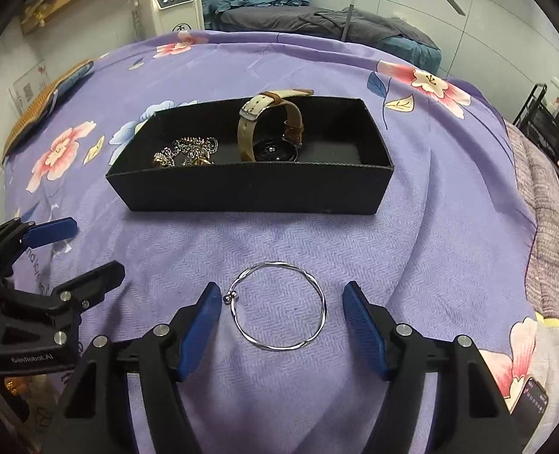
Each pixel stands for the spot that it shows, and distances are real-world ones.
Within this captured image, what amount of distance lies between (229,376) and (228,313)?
3.6cm

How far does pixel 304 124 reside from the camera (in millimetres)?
185

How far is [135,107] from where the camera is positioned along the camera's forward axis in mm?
267

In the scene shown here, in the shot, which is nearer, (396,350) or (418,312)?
(396,350)

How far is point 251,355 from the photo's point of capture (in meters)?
0.101

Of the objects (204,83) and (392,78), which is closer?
(392,78)

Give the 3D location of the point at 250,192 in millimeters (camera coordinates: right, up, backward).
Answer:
(-18, 21, -136)

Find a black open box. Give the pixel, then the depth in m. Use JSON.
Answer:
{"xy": [245, 190], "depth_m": 0.135}

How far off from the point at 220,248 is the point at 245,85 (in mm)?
247

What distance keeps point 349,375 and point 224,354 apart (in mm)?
65

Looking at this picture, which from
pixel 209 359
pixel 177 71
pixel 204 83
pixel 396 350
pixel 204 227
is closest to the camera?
pixel 396 350

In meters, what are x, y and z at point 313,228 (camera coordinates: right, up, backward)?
(0.022, -0.001, -0.142)

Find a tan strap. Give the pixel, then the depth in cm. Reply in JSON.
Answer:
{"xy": [247, 135], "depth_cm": 14.1}

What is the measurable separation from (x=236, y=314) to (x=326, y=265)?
0.188ft

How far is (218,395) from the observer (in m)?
0.089

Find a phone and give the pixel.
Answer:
(532,400)

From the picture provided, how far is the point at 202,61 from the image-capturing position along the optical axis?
1.141 feet

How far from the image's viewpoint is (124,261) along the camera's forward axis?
13.5 centimetres

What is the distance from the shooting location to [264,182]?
5.03 inches

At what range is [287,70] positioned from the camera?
29.2cm

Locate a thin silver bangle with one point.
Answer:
(320, 301)
